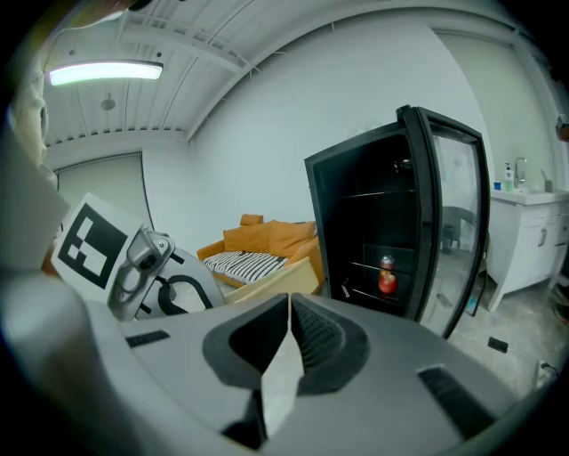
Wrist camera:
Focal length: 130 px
Given 89 centimeters, is point 331,158 nearer the camera than that? yes
What is the Euclidean distance between point 298,158 and the fridge at 391,232? Answer in a sentence. The direct distance between point 298,158 and the fridge at 391,232 works out to 97.5 centimeters.
How far away does the fridge at 391,232 sit from the point where this was shot? Answer in a sentence. The photo places the fridge at 391,232 at a depth of 51.8 centimeters.
hey which is further back, point 271,116 or point 180,254
Answer in a sentence. Of point 271,116 and point 180,254, the camera is farther from point 271,116.
At what distance from the camera does point 298,158 appear? Answer in a sentence. The scene depth at point 298,158 is 114.1 centimeters.
What is the distance between the camera and point 200,131? Answer in a sentence. Along the camera's viewing axis, point 200,131 is 184.0 centimeters out.
